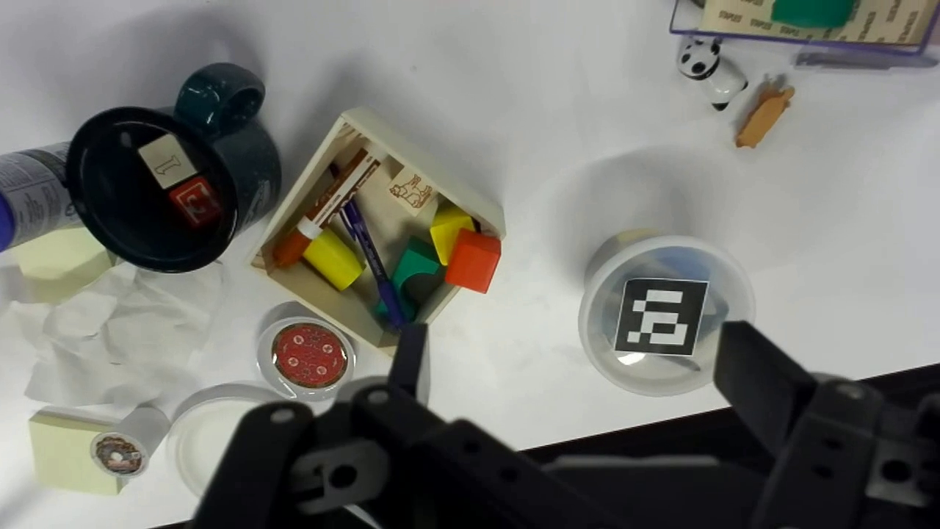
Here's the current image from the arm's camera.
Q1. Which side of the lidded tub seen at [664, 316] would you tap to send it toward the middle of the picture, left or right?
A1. right

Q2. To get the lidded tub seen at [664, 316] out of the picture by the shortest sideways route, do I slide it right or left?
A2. right

